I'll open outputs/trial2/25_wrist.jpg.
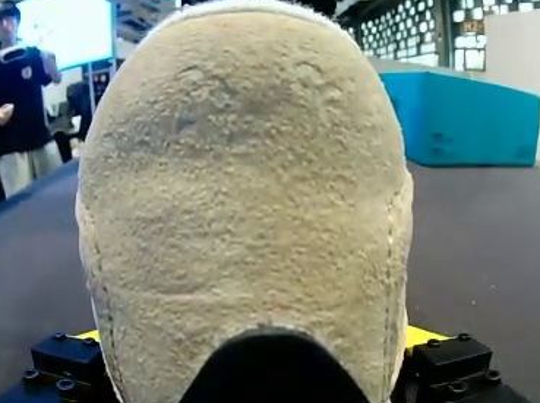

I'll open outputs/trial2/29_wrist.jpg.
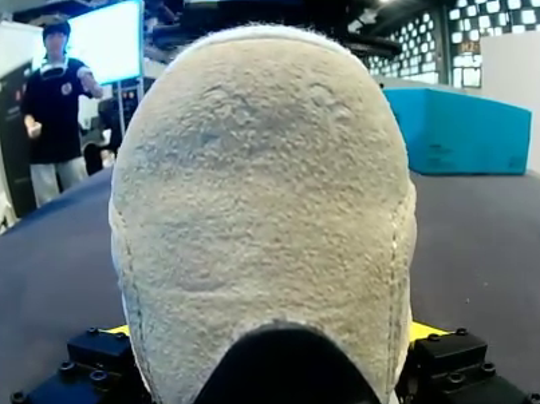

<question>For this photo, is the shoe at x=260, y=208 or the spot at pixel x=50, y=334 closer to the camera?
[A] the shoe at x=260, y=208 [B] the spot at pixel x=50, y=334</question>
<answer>A</answer>
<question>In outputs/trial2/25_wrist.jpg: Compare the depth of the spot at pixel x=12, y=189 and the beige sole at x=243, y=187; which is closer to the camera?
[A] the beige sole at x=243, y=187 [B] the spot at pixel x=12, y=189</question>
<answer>A</answer>
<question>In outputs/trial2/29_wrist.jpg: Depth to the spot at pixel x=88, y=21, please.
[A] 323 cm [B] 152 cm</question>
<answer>B</answer>
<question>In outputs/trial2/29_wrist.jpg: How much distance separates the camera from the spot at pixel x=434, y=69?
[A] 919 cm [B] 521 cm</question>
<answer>B</answer>
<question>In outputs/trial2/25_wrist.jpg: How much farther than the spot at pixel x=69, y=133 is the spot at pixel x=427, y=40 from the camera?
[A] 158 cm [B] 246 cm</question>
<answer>B</answer>
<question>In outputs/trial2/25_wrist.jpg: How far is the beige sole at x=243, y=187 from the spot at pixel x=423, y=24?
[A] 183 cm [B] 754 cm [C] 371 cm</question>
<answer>B</answer>
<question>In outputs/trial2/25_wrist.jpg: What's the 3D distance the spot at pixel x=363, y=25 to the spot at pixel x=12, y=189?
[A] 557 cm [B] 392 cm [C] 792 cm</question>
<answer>C</answer>
